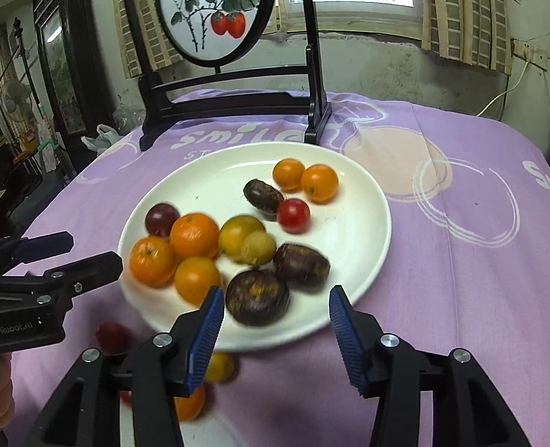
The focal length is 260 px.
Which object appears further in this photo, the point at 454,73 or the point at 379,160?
the point at 454,73

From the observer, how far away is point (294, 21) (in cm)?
75.8

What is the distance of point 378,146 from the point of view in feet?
1.053

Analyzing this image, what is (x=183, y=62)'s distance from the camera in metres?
1.000

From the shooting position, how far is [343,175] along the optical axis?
0.263 m

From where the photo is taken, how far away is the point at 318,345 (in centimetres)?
16.5

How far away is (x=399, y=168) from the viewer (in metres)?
0.284

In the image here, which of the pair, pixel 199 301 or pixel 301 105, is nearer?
pixel 199 301

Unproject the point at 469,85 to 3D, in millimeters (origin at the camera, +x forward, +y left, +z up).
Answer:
(655, -737, 530)

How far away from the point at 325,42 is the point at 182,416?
107.2 centimetres

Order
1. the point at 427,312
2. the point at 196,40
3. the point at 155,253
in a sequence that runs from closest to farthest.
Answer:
the point at 427,312 → the point at 155,253 → the point at 196,40

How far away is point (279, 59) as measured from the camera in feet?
2.909

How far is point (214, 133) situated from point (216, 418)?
41.9 cm

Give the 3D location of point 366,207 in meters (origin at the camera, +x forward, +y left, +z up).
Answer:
(0.228, -0.085, 0.015)

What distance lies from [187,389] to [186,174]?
27.9 centimetres

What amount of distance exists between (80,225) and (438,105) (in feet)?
3.776

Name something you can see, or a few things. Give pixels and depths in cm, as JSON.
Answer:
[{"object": "dark red plum", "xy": [161, 218], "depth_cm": 22.8}, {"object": "white plate", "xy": [363, 209], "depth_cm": 23.0}, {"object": "black wooden stand", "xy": [235, 106], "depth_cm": 42.3}, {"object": "small red tomato", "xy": [294, 215], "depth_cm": 22.0}, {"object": "orange", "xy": [189, 403], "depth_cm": 12.1}]

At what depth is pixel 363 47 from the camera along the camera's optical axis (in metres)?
0.745
